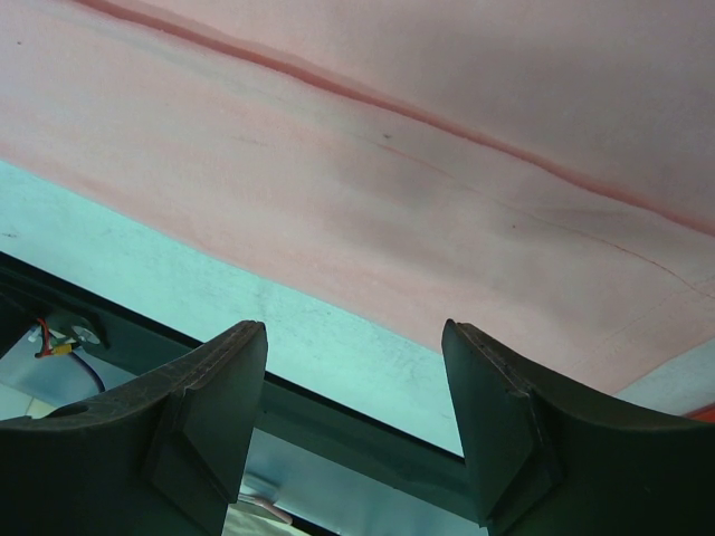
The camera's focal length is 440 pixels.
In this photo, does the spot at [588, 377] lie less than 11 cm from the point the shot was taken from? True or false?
False.
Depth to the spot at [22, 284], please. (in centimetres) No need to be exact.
About 39 cm.
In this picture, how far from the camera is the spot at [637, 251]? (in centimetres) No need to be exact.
About 16 cm.
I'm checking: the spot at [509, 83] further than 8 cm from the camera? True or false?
True.
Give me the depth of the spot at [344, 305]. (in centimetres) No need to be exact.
About 25 cm.
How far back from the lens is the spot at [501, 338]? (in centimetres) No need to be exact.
About 22 cm.
